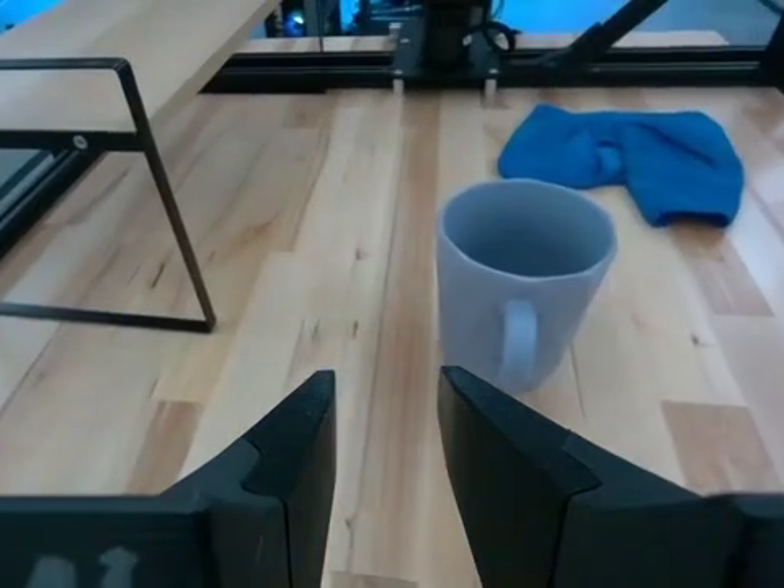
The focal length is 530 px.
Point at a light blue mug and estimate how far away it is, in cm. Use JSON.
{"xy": [528, 236], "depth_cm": 31.2}
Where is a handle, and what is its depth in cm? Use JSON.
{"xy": [520, 316], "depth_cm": 24.3}
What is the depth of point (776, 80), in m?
0.579
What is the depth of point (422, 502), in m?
0.269
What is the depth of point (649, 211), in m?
0.417
